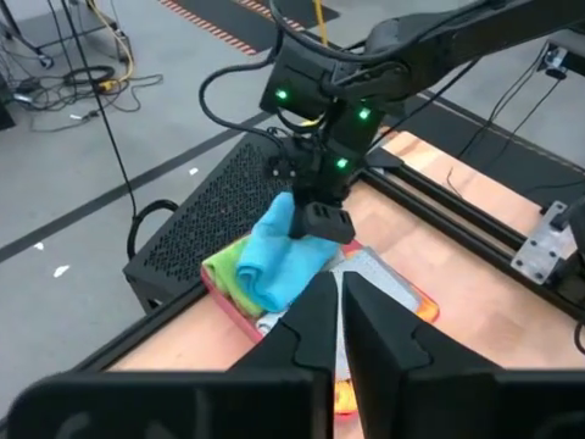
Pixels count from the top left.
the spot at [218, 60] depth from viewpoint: 261.7 centimetres
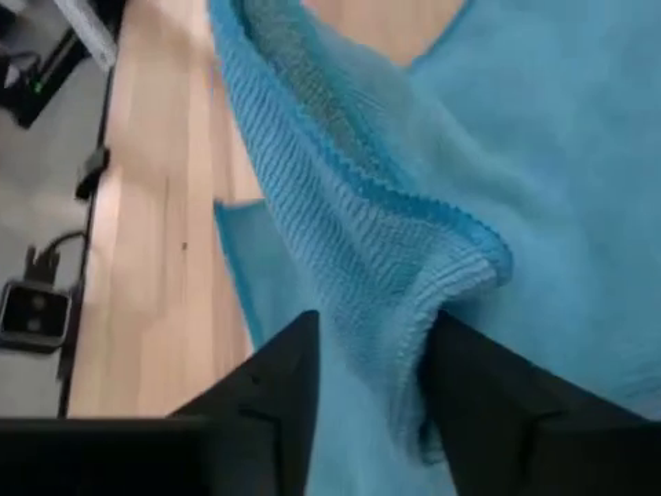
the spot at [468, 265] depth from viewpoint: 9.2 centimetres
